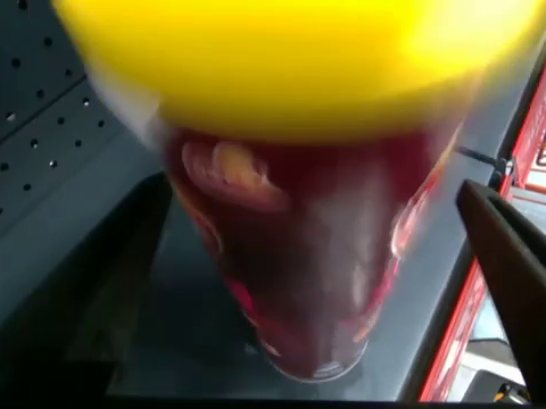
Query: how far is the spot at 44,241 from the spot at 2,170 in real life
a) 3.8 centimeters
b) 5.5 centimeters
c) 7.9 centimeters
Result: b) 5.5 centimeters
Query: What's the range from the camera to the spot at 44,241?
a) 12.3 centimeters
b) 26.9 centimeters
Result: b) 26.9 centimeters
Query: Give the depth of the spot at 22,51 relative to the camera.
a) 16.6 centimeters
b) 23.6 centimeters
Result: b) 23.6 centimeters
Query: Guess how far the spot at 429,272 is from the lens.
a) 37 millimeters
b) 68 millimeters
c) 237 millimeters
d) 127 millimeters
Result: c) 237 millimeters
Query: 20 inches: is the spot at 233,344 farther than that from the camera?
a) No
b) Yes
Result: a) No
